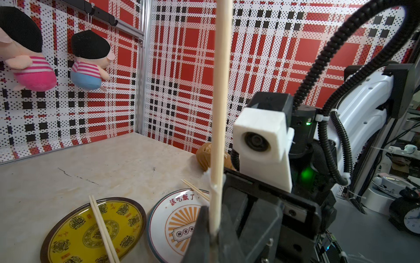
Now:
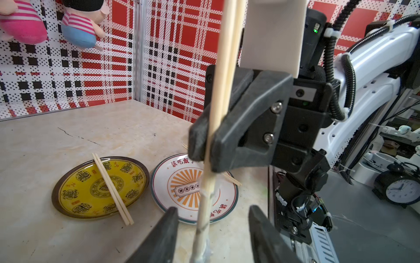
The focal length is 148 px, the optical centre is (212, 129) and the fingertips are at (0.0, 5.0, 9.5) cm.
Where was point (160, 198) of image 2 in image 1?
[157, 246]
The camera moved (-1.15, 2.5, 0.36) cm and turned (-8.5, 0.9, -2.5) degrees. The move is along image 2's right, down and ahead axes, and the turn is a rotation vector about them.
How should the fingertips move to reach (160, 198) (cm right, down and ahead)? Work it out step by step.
Same point in image 1: (157, 246)
Lens distortion: small, but non-square pixels can throw off triangulation
Estimated depth ≈ 28.6 cm
Right of the camera ≈ -10.0 cm
Down from the camera ≈ 12.5 cm
From the fingertips = (right, down, depth) - fingertips = (-10.0, 12.5, 28.6) - (0.0, 5.0, 9.5) = (-10.0, 7.5, 19.1) cm
Between the fingers? no
